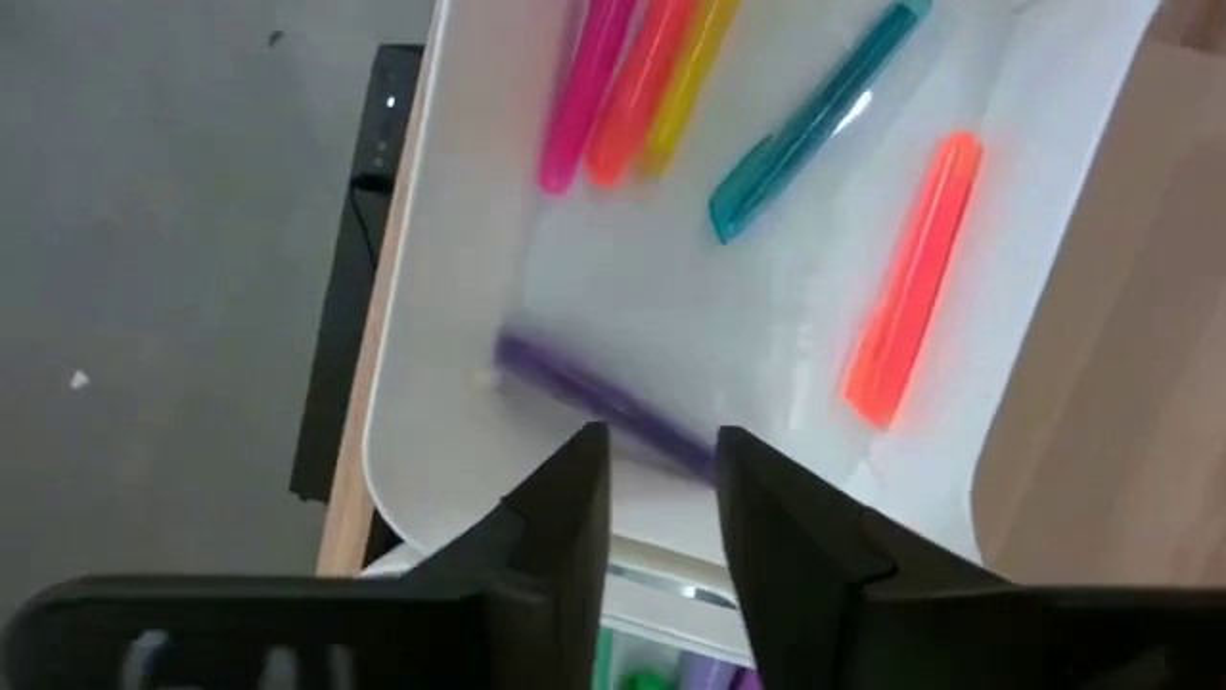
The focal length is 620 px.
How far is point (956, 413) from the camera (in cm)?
15.2
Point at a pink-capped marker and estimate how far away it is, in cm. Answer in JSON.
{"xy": [594, 66], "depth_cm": 17.4}
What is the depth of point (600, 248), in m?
0.189
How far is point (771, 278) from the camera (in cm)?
18.4
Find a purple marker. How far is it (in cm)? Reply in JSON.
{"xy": [525, 357], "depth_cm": 19.4}
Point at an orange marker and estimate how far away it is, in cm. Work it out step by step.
Position in the image: (887, 351)
Endpoints: (864, 415), (967, 133)
Size in pixels = sqrt((967 - 864)^2 + (415 - 133)^2) = 300 px
Physical size: about 8.4 cm
Distance = focal length * physical size / size in pixels = 620 * 8.4 / 300 = 17.4 cm
